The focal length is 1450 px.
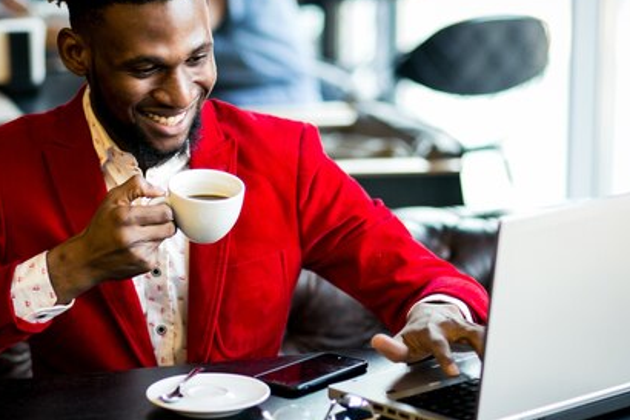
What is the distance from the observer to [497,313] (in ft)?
5.21

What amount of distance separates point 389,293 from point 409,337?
287mm

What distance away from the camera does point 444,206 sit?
12.0 ft

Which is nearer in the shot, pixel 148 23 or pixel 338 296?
pixel 148 23

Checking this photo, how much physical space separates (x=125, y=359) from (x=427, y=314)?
1.52 ft

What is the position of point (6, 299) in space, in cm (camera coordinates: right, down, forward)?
(-40, 12, 188)

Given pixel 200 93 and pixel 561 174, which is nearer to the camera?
pixel 200 93

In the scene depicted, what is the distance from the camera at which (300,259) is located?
7.53 ft

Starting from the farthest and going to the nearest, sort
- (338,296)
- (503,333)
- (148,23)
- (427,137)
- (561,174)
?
(561,174), (427,137), (338,296), (148,23), (503,333)

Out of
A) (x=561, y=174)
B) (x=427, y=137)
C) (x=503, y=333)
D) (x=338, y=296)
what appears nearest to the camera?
(x=503, y=333)

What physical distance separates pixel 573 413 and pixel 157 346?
0.71 m

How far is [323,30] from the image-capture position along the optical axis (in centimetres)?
765

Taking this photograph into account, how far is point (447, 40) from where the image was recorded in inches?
196

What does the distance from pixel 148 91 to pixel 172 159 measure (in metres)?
0.16

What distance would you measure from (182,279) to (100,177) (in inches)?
7.7

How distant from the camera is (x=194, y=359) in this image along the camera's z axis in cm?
218

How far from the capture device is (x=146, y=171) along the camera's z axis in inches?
84.9

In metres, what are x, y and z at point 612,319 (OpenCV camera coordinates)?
(0.35, 0.13, 1.72)

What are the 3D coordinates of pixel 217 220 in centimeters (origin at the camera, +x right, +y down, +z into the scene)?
(-12, 1, 182)

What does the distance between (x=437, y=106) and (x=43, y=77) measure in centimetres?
333

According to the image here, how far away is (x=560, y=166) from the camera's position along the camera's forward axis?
6126 mm

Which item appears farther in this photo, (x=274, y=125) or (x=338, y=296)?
(x=338, y=296)

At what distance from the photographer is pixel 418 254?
2235 millimetres
